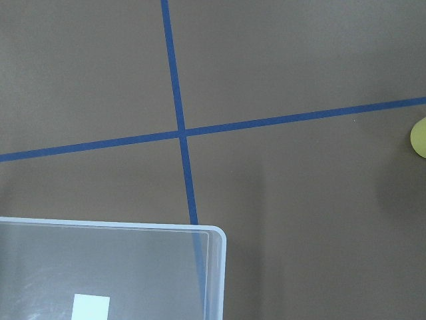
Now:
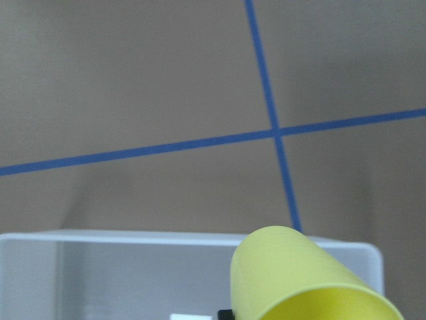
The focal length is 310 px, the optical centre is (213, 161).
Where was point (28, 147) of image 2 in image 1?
out of view
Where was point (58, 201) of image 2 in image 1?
out of view
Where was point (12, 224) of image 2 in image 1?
out of view
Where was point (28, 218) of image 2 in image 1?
out of view
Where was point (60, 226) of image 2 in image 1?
out of view
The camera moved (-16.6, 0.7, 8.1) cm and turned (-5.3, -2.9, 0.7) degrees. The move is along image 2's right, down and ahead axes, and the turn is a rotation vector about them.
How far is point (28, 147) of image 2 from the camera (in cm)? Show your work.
In image 1: out of view, so can't triangulate
Estimated depth ≈ 34.8 cm
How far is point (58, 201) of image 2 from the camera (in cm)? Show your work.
In image 1: out of view, so can't triangulate
Estimated depth ≈ 34.5 cm
